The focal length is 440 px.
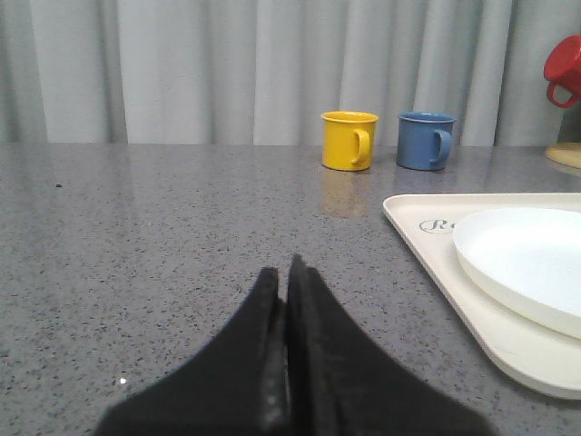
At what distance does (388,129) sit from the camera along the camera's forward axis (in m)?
0.735

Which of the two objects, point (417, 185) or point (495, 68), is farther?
point (495, 68)

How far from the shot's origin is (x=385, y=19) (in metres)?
0.672

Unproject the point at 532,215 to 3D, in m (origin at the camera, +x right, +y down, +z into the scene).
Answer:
(0.215, 0.016, 0.400)

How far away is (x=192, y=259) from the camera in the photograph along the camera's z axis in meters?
0.344

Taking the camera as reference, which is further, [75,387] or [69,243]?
[69,243]

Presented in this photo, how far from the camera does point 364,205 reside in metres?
0.465

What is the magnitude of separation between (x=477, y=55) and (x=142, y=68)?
51.0 cm

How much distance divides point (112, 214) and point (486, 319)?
1.093 ft

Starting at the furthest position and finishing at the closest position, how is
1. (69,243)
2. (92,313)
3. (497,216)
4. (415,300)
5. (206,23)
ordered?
(206,23), (497,216), (69,243), (415,300), (92,313)

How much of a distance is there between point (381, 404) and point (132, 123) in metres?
0.693

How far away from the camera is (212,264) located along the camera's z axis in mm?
336

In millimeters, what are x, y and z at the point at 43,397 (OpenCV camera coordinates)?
(-117, 94, 212)

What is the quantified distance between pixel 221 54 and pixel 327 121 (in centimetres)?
21.5

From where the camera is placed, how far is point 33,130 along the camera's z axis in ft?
2.276

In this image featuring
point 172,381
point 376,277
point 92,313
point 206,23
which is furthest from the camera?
point 206,23

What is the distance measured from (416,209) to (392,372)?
0.395 m

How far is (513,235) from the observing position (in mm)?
387

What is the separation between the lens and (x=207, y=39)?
665mm

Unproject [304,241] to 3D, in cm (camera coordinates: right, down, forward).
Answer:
(1.1, 3.7, 37.8)

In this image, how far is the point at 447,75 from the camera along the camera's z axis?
698mm

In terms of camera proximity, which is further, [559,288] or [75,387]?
[559,288]

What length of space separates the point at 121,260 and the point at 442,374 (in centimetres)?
23.8
